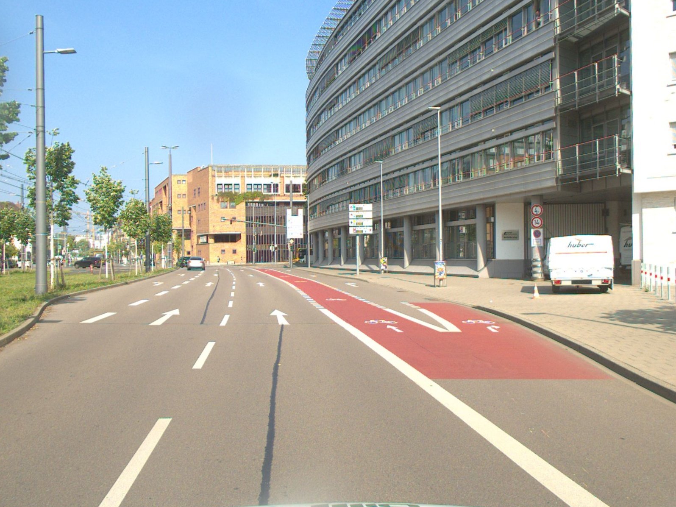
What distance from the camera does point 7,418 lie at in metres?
6.45

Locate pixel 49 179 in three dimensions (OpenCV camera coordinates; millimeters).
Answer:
(-11752, -2870, 27710)

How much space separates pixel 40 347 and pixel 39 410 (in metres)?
5.14

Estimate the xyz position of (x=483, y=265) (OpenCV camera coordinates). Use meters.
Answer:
(8.87, 0.67, 41.84)

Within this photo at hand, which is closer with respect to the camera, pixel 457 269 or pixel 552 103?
pixel 552 103

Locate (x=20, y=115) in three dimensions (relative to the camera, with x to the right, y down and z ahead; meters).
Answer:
(-7.77, -3.23, 16.61)

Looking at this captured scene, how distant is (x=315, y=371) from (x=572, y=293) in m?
18.0

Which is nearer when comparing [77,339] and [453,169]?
[77,339]

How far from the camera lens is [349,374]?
9.16m

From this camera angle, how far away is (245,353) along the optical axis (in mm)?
10997

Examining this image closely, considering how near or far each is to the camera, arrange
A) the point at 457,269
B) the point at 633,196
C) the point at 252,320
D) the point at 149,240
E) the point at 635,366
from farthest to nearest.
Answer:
1. the point at 149,240
2. the point at 457,269
3. the point at 633,196
4. the point at 252,320
5. the point at 635,366

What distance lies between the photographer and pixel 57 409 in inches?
269

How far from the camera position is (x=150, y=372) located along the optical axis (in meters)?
8.99

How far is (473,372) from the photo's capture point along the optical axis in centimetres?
926

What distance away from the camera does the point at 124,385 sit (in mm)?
8075

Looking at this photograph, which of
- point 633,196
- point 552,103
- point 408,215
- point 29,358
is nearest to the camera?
point 29,358

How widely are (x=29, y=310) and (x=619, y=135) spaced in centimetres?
2880

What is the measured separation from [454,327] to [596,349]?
4.71m

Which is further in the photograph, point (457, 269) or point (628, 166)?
point (457, 269)

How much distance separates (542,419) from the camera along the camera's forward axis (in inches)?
261

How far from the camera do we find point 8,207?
59.4 meters

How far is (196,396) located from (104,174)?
3374cm

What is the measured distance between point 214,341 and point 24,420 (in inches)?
248
